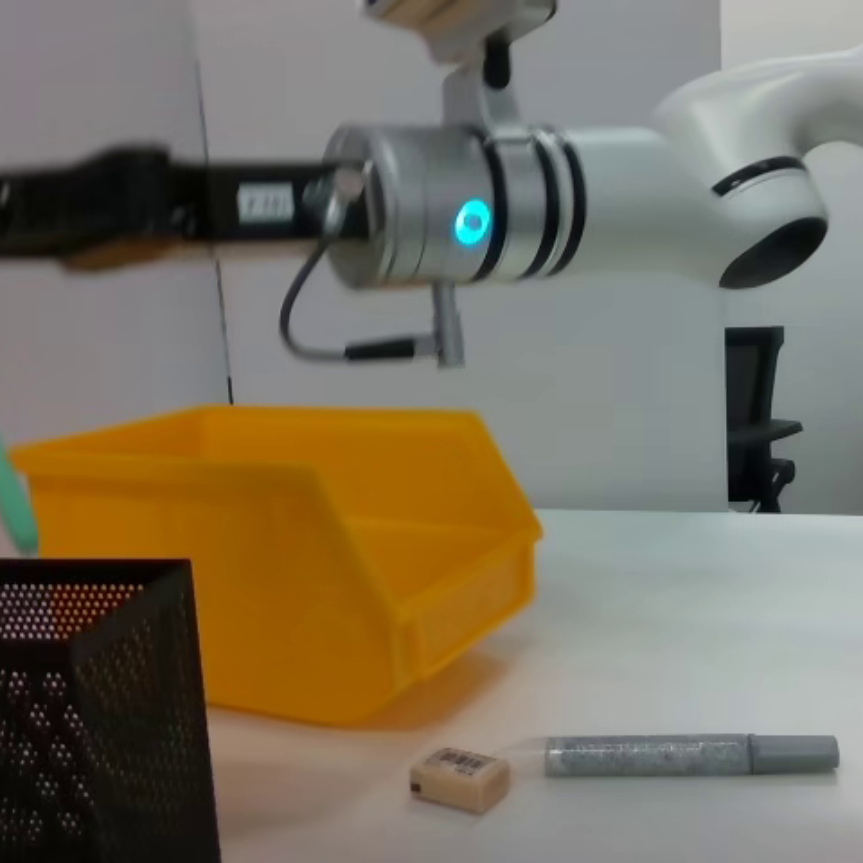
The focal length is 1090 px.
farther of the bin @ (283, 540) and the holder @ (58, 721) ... the bin
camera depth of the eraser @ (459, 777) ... 40 cm
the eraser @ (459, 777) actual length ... 4 cm
